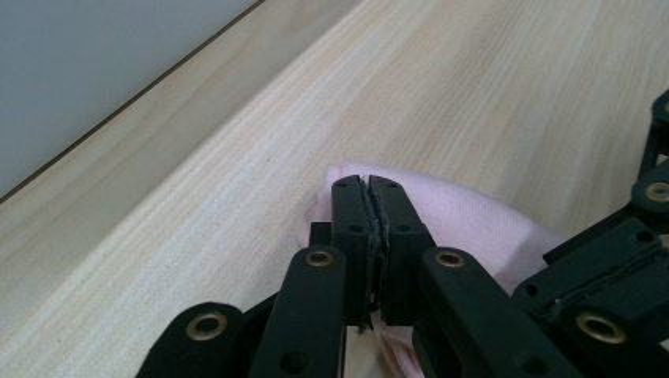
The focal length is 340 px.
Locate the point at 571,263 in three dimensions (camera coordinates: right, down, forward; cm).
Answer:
(5.2, 1.6, 7.5)

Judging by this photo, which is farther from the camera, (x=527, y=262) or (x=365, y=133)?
(x=365, y=133)

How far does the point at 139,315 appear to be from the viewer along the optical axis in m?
0.11

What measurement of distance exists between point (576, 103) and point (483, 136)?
5.7 cm

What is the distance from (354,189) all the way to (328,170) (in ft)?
0.17

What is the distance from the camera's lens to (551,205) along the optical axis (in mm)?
140

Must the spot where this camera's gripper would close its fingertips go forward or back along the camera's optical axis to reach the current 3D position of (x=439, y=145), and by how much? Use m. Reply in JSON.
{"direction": "forward", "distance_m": 0.038}

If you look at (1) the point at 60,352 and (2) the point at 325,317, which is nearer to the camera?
(2) the point at 325,317

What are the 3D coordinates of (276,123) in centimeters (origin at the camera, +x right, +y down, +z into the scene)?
(-2.6, -2.9, 15.3)

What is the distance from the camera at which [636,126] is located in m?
0.16

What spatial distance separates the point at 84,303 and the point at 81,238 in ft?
0.08

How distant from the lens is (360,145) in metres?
0.15

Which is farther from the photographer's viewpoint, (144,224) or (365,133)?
(365,133)

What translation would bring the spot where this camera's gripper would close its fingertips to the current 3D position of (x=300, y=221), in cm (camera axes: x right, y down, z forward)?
(-2.3, 0.5, 1.8)

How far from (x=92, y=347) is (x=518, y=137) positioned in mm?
184

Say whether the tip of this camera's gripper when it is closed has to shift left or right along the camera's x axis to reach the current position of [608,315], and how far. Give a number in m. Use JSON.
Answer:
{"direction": "right", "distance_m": 0.035}

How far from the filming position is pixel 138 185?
0.443ft

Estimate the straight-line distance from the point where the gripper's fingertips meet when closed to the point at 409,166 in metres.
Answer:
0.04

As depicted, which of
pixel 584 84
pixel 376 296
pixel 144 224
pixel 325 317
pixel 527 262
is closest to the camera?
pixel 325 317

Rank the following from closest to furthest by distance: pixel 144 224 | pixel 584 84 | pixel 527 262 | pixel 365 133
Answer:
pixel 527 262 → pixel 144 224 → pixel 365 133 → pixel 584 84

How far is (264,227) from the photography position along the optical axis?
5.11 inches

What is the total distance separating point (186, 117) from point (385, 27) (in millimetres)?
115

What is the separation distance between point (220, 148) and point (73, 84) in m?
0.06

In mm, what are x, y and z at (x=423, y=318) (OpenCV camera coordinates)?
(18, 26, 68)

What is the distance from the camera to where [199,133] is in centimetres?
14.8

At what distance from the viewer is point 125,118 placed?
149mm

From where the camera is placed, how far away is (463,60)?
0.584 ft
